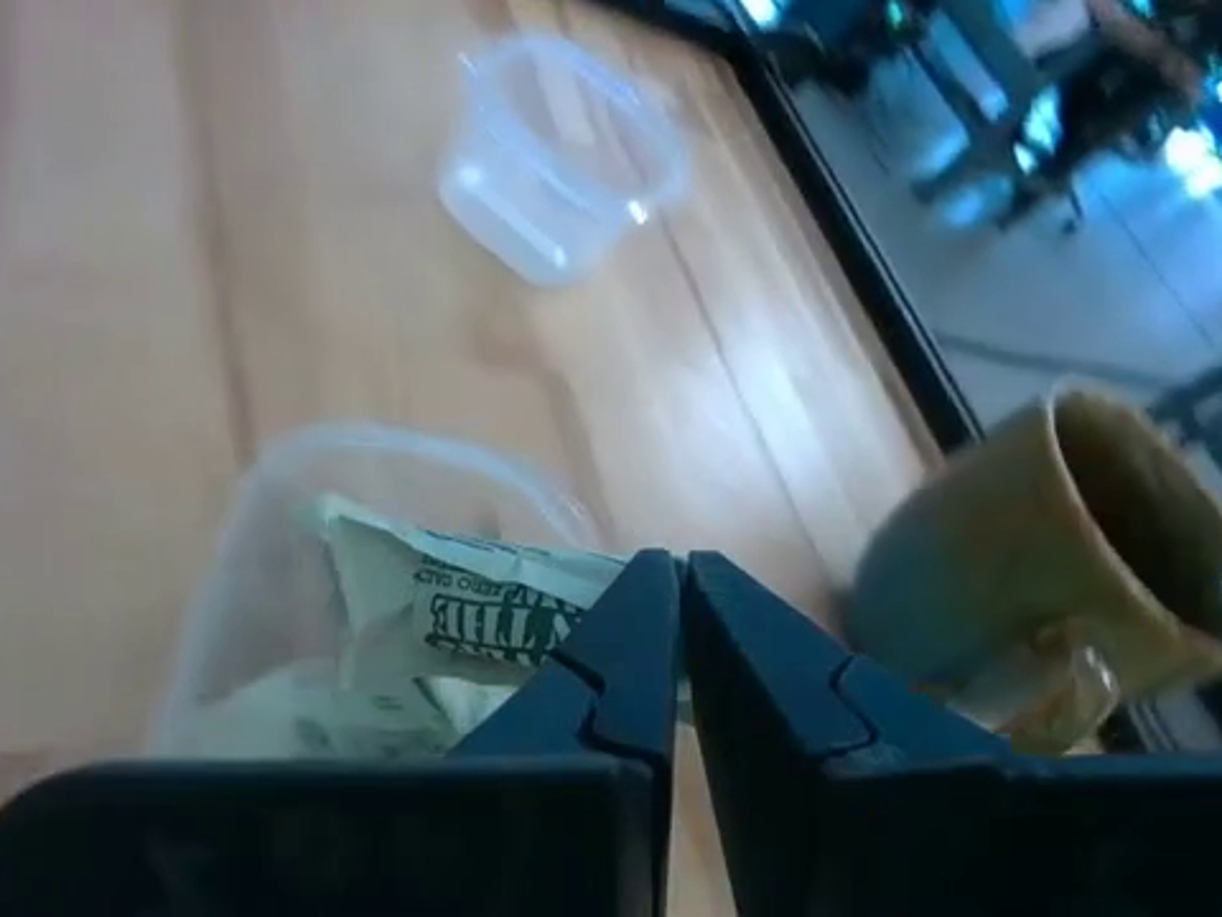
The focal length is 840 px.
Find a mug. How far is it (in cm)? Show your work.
Position in the image: (1062, 589)
Endpoints: (953, 462), (1128, 700)
Apparent size = sqrt((1128 - 953)^2 + (700 - 462)^2) = 295 px
Physical size: about 8.7 cm
Depth = focal length * physical size / apparent size = 840 * 8.7 / 295 = 24.8 cm
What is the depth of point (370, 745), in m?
0.166
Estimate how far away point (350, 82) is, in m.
0.346
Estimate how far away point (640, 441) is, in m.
0.322
